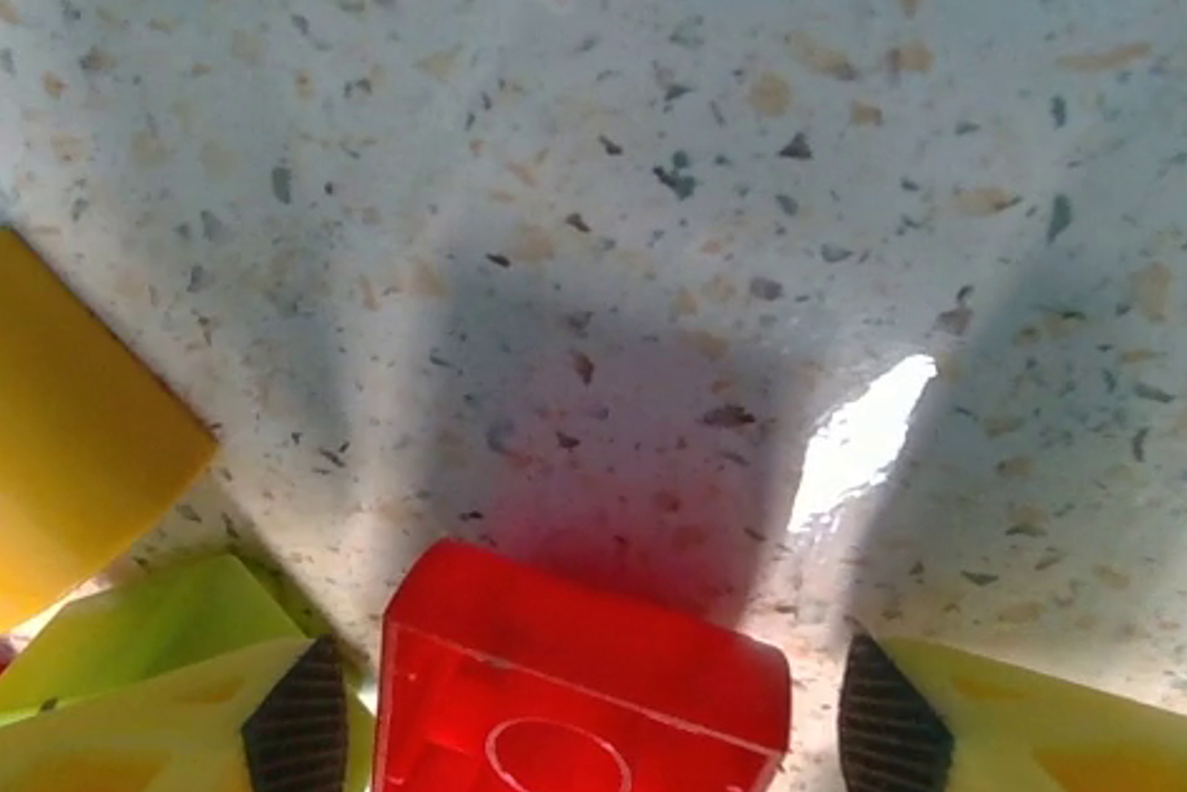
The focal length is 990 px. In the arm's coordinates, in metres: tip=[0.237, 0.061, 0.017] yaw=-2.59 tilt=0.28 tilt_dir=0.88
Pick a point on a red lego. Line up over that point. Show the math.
Red lego: at (569, 740)
Where the gripper would land: (591, 687)
Offset right in the image ≈ 0.000 m
Offset up in the image ≈ 0.000 m
Image right, in the arm's axes = (cos(yaw), sin(yaw)) = (cos(-2.59), sin(-2.59)) = (-0.852, -0.524)
Image up, in the arm's axes = (-sin(yaw), cos(yaw)) = (0.524, -0.852)
Move = offset right * image right + offset up * image up = 0.000 * (-0.852, -0.524) + 0.000 * (0.524, -0.852) = (0.000, 0.000) m
New position = tip + move = (0.237, 0.061) + (0.000, 0.000) = (0.237, 0.061) m
Length of the move = sqrt(0.000^2 + 0.000^2) = 0.000 m
Lined up before moving (within 0.02 m)? 0.000 < 0.02, so yes
